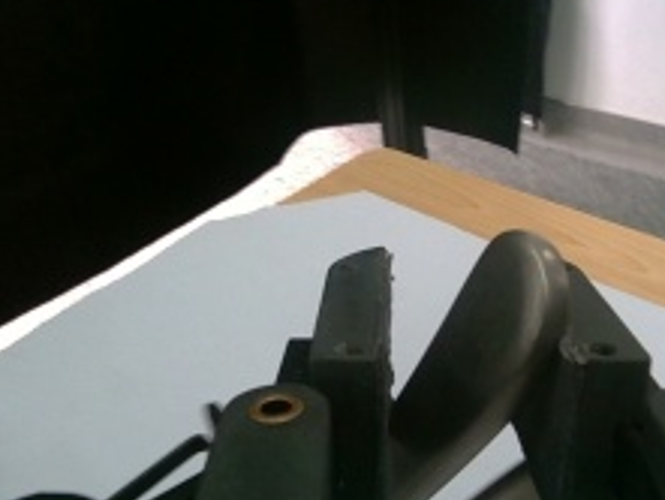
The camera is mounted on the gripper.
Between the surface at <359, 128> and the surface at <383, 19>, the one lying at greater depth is the surface at <359, 128>.
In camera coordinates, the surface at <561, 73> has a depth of 1.87 m.
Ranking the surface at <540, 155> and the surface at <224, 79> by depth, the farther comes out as the surface at <540, 155>.
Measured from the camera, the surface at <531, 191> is 1.69 m away.
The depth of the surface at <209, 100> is 1.39 m.
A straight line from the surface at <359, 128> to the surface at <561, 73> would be 0.62 m long.
